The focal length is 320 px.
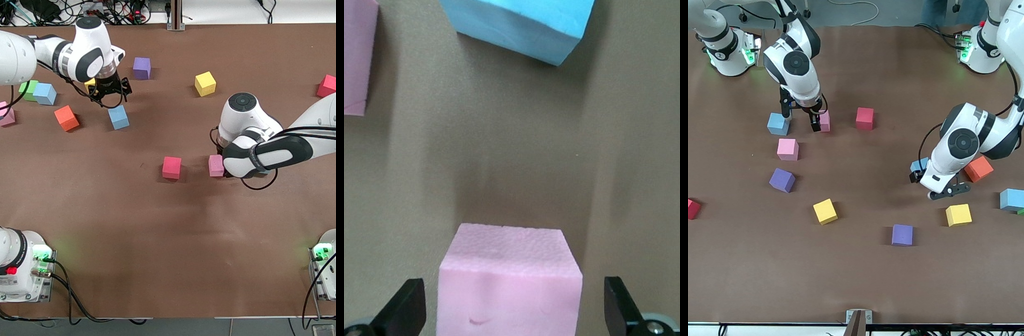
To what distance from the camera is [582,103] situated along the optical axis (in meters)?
0.18

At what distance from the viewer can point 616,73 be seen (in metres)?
0.17

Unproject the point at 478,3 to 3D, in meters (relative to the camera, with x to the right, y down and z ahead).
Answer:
(-0.013, -0.062, 0.121)

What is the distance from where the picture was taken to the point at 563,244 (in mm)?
162

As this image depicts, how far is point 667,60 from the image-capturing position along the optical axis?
6.86 inches

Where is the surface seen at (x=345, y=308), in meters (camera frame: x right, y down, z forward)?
(-0.099, 0.083, 0.196)

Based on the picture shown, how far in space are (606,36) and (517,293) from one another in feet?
0.46

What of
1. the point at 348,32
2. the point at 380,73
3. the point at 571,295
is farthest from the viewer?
the point at 380,73

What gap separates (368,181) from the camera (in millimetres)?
185

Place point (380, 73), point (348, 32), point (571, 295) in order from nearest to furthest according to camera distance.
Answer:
1. point (571, 295)
2. point (348, 32)
3. point (380, 73)

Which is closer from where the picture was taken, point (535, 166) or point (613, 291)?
point (613, 291)

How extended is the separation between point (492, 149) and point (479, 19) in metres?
0.07

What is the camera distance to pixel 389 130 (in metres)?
0.18

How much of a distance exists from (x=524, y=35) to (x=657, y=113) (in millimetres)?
92

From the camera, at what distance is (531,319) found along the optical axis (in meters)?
0.13

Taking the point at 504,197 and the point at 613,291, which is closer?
the point at 613,291

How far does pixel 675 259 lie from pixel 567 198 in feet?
0.26

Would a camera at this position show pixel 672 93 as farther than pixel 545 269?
Yes

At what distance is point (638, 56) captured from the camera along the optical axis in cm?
17.4

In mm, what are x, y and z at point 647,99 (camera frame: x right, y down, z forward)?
(78, -39, 178)

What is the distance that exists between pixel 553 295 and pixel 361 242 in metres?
0.12

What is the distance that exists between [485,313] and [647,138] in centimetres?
12.8

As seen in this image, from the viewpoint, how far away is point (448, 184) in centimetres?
18.5
